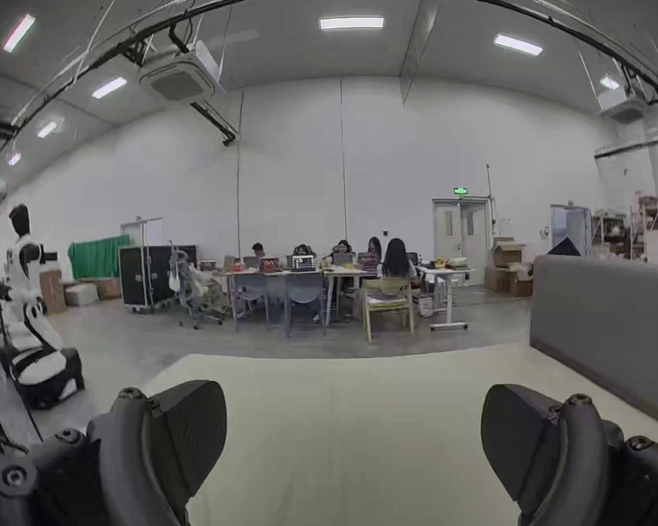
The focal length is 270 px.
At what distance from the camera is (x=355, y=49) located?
4.792 meters

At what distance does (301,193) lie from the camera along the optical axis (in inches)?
242.97

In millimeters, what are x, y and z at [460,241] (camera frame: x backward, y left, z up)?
(-6102, -3260, 550)

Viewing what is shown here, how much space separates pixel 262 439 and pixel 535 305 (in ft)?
4.861

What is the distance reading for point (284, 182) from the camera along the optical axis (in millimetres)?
6190

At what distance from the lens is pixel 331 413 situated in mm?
868

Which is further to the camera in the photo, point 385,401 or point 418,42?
point 418,42

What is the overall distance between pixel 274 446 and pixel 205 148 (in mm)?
7390

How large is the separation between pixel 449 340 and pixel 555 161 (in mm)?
6992

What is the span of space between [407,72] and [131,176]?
8.174 metres

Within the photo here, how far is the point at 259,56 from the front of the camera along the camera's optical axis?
4.874 meters

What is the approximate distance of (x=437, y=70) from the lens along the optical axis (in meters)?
5.287

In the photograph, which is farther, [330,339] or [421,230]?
[421,230]

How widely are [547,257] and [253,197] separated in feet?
20.279

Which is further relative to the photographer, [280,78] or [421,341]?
[280,78]

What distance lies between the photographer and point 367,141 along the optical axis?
19.642 feet

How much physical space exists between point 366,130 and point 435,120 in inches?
71.79

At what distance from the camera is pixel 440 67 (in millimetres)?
5145

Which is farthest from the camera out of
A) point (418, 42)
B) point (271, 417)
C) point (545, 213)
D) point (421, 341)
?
point (545, 213)

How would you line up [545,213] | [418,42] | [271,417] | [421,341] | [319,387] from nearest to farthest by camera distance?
[271,417]
[319,387]
[421,341]
[418,42]
[545,213]

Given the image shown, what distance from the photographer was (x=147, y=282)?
14.558ft

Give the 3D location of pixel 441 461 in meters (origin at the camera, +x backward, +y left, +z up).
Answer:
(-0.557, -0.295, -0.552)

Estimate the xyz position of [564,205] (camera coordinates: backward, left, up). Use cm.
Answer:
(-558.5, -674.4, 169.9)
